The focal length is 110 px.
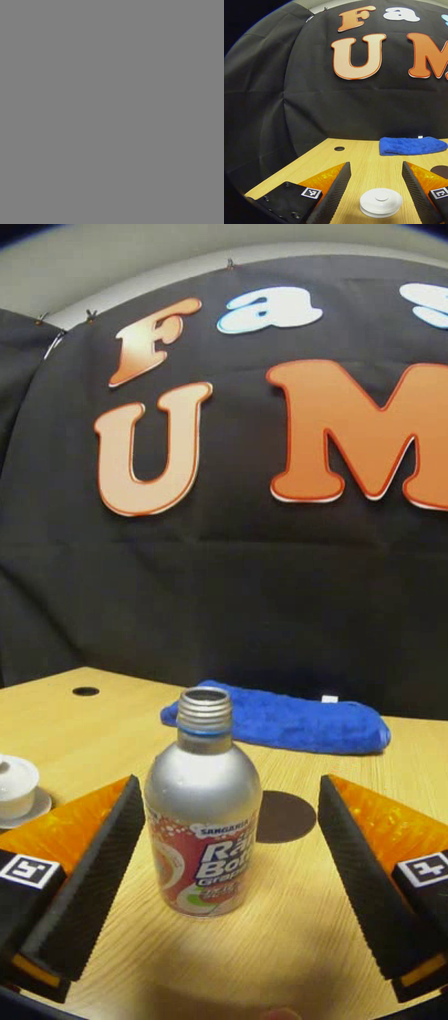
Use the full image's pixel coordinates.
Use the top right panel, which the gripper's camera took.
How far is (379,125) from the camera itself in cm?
58.0

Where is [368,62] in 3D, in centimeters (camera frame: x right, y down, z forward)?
(15.1, -29.9, 52.6)

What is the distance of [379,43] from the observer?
470 millimetres

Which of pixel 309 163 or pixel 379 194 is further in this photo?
pixel 309 163

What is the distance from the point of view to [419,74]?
0.406m

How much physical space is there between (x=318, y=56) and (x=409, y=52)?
0.520 meters

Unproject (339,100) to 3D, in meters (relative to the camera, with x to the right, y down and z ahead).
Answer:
(0.017, -0.075, 0.637)

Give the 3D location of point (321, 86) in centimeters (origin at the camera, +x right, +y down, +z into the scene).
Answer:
(-9.2, -16.4, 64.9)

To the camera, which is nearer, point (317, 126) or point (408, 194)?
point (408, 194)

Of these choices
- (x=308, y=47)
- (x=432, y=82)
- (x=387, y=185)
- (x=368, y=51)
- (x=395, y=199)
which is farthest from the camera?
(x=308, y=47)

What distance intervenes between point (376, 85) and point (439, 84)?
0.338 m

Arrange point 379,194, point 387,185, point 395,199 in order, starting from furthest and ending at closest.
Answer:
1. point 387,185
2. point 379,194
3. point 395,199

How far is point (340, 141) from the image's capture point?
66.0 cm

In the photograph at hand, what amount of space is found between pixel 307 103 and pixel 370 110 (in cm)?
38.5

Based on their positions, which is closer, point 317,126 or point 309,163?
point 309,163

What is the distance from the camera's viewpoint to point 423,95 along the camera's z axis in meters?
0.425

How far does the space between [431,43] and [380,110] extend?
20.83 inches

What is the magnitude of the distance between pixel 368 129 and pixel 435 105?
1.341 ft

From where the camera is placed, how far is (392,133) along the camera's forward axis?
55.9 cm

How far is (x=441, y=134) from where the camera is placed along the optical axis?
411mm

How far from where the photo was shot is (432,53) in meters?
0.331

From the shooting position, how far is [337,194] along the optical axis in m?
0.082

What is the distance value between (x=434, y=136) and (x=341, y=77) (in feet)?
2.174
